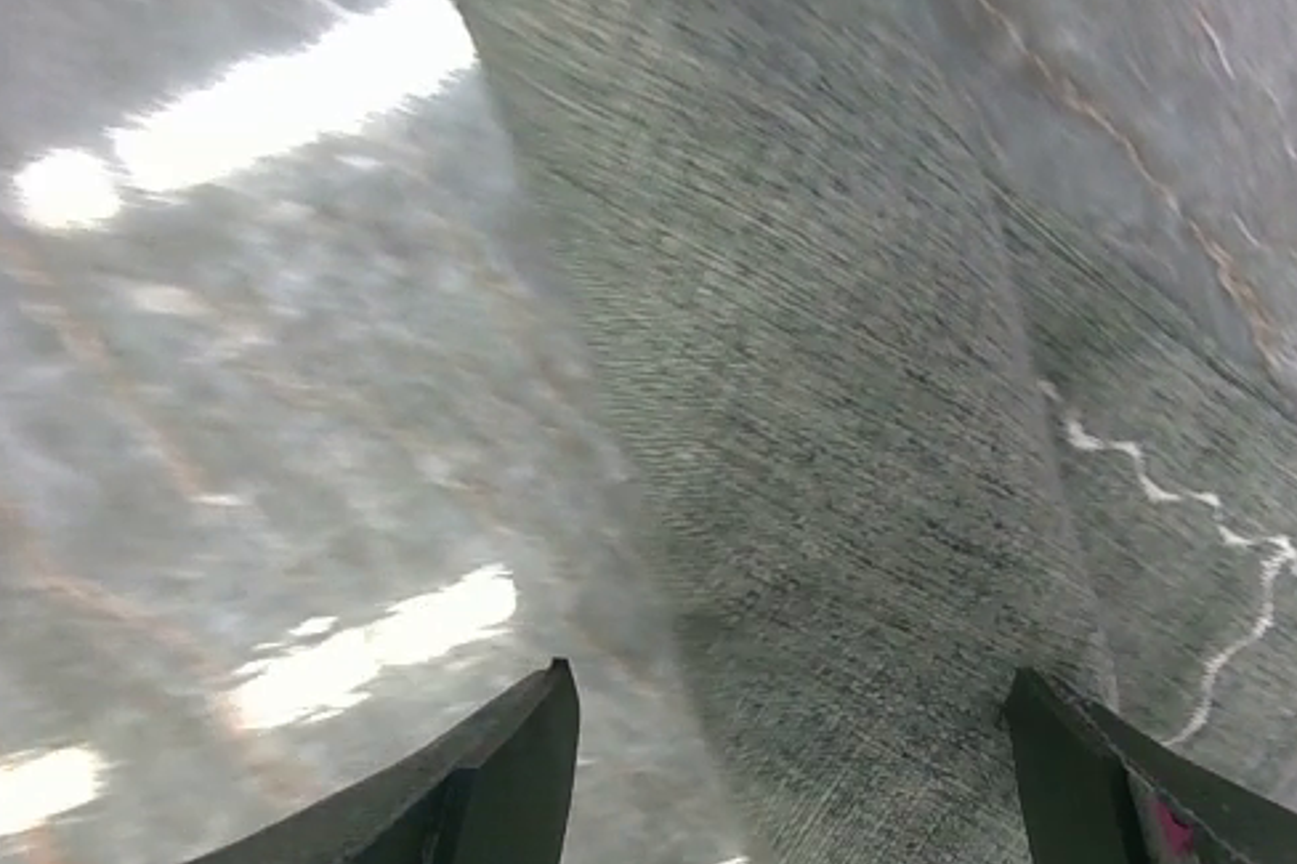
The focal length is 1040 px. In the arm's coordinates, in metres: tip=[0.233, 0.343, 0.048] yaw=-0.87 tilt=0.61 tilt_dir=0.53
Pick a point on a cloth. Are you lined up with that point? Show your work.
Cloth: pixel (931, 447)
Going straight down, the gripper lands at: (773, 632)
Offset right in the picture ≈ 0.025 m
Offset up in the picture ≈ 0.031 m
Picture right, in the arm's axes = (cos(yaw), sin(yaw)) = (cos(-0.87), sin(-0.87)) = (0.645, -0.764)
Picture up, in the arm's axes = (-sin(yaw), cos(yaw)) = (0.764, 0.645)
Move = offset right * picture right + offset up * picture up = 0.025 * (0.645, -0.764) + 0.031 * (0.764, 0.645) = (0.040, 0.001) m
Target = tip + move = (0.233, 0.343) + (0.040, 0.001) = (0.273, 0.344) m
Distance to move = sqrt(0.040^2 + 0.001^2) = 0.040 m
Lined up (within 0.02 m)? 0.040 >= 0.02, so no
